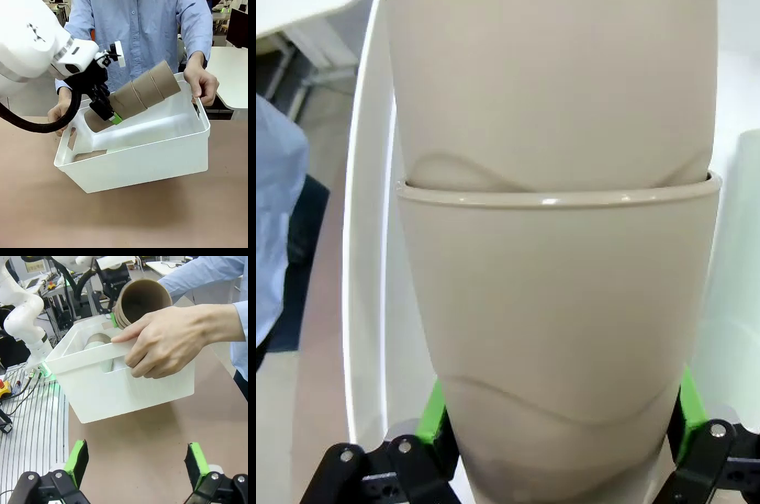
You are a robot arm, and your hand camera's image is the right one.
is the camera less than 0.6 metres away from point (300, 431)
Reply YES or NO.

YES

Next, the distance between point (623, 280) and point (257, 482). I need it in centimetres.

204.0 centimetres

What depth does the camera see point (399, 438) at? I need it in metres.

0.097 metres

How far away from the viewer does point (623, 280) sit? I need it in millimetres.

65 millimetres

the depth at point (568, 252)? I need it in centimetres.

6.2 centimetres

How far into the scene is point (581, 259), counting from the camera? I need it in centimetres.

6.2 centimetres

